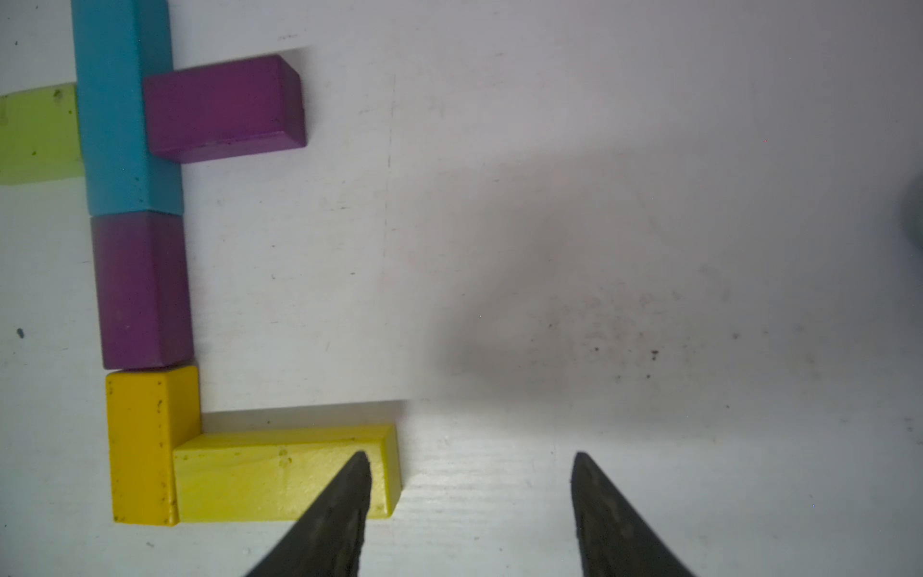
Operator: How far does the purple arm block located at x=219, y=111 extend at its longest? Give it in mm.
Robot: around 62 mm
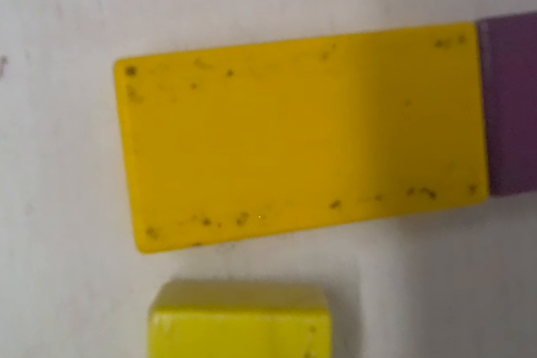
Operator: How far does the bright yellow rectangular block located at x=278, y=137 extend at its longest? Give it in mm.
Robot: around 60 mm
